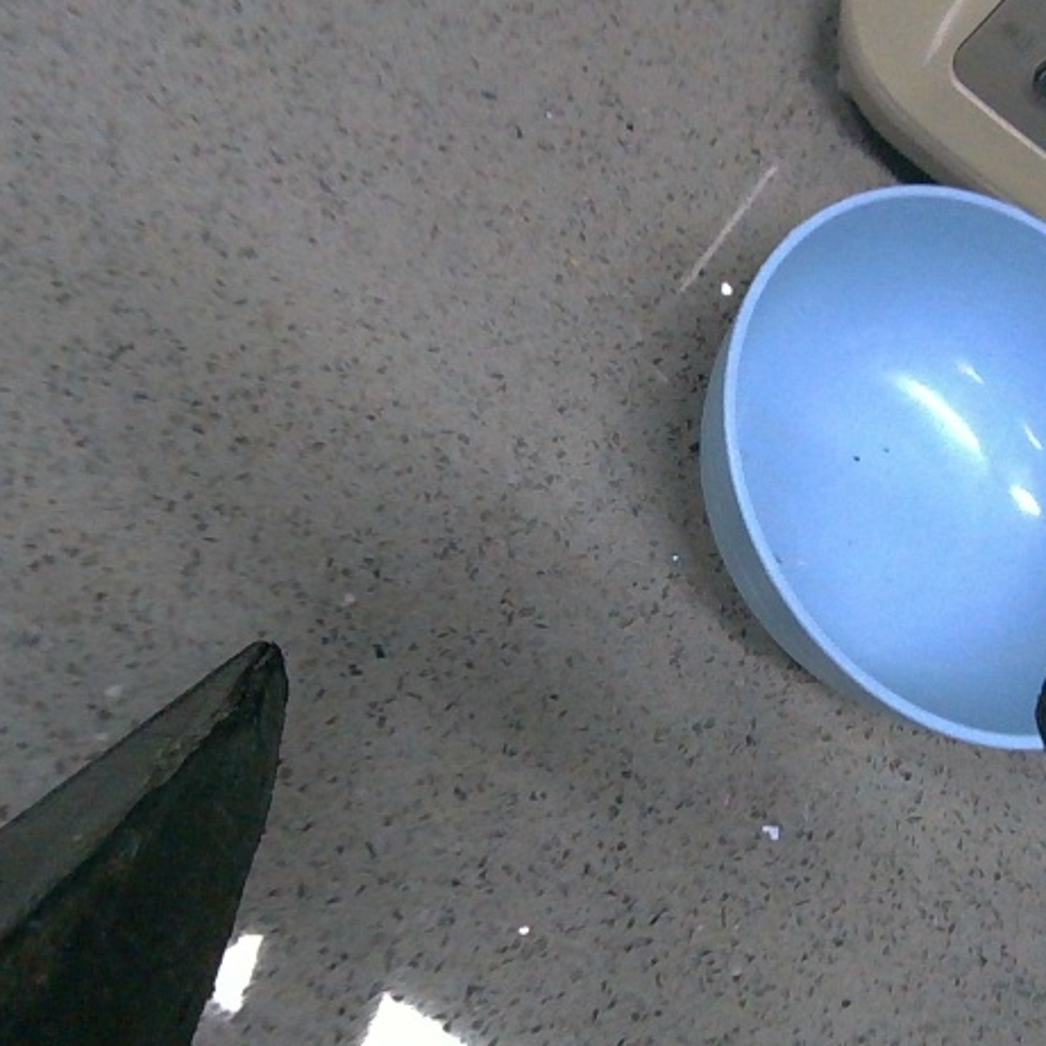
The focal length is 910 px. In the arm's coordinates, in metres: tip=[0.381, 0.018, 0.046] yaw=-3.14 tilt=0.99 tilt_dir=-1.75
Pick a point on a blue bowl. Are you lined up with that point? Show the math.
Blue bowl: at (960, 477)
Where the gripper would land, going straight down: (455, 823)
Error right in the picture ~ 0.140 m
Error up in the picture ~ 0.101 m
Picture right, in the arm's axes = (cos(yaw), sin(yaw)) = (cos(-3.14), sin(-3.14)) = (-1.000, -0.002)
Picture up, in the arm's axes = (-sin(yaw), cos(yaw)) = (0.002, -1.000)
Move = error right * picture right + error up * picture up = 0.140 * (-1.000, -0.002) + 0.101 * (0.002, -1.000) = (-0.140, -0.101) m
Goal = tip + move = (0.381, 0.018) + (-0.140, -0.101) = (0.241, -0.083) m
Length of the move = sqrt((-0.140)**2 + (-0.101)**2) = 0.173 m
Lined up (within 0.02 m)? 0.173 >= 0.02, so no
